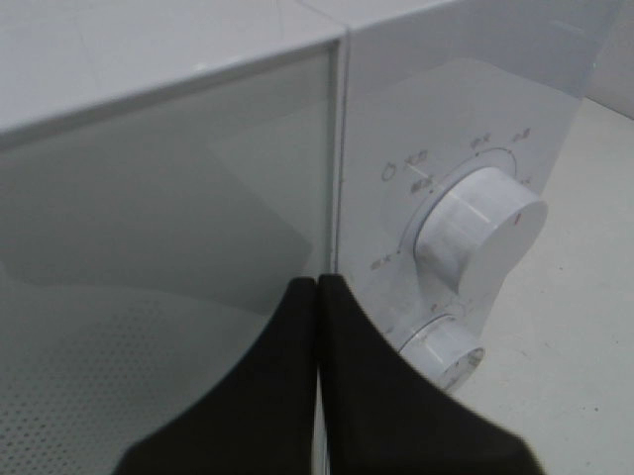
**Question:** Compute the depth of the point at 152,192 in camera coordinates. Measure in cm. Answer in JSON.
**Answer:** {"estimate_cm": 8.7}

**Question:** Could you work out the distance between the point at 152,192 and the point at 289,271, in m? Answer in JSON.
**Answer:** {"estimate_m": 0.047}

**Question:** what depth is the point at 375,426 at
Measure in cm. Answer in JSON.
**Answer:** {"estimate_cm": 6.2}

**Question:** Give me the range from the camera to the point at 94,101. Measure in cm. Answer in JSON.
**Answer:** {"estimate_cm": 7.3}

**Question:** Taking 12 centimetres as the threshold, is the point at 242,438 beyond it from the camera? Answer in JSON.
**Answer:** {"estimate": false}

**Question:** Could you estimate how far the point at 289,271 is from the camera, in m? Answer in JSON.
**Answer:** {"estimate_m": 0.124}

